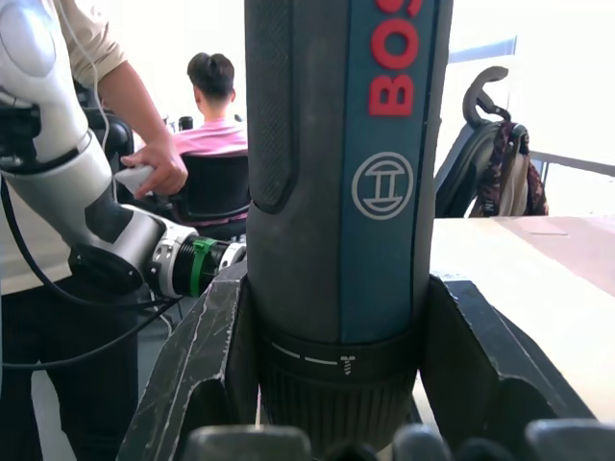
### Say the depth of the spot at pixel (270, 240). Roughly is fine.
70 millimeters

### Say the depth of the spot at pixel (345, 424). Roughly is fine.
81 millimeters

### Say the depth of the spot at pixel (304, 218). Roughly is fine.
65 millimeters

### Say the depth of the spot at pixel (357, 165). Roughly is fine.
61 millimeters

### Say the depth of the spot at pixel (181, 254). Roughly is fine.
317 millimeters

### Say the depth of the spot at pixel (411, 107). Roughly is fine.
61 millimeters

